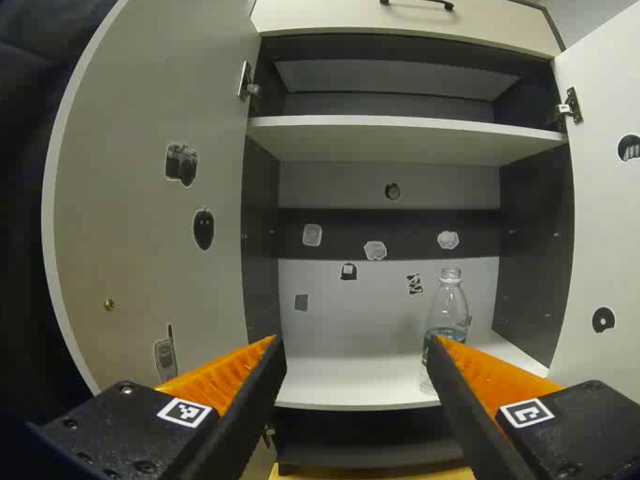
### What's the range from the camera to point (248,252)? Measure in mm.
409 mm

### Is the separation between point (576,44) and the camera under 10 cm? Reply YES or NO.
NO

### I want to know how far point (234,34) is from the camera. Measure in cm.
25.8 cm

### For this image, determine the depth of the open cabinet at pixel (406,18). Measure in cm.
31.2 cm

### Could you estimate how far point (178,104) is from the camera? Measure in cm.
19.7 cm

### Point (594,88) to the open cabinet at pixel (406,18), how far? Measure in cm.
30.3 cm

